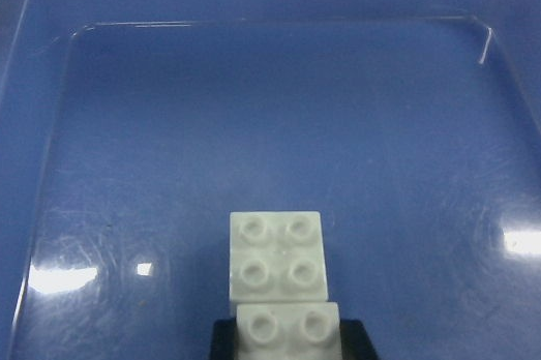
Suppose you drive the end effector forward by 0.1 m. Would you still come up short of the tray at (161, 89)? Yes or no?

no

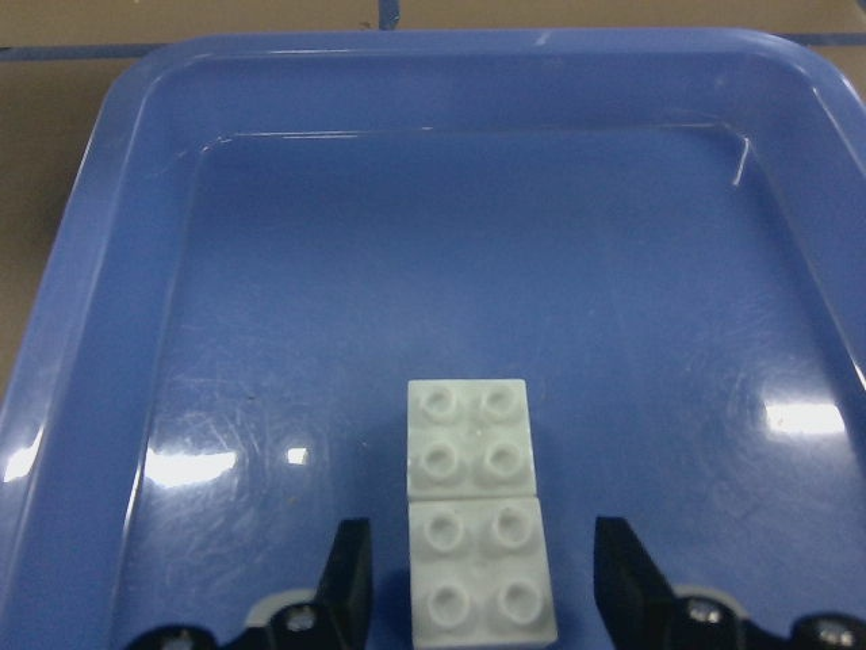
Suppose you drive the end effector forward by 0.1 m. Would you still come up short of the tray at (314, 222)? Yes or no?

no

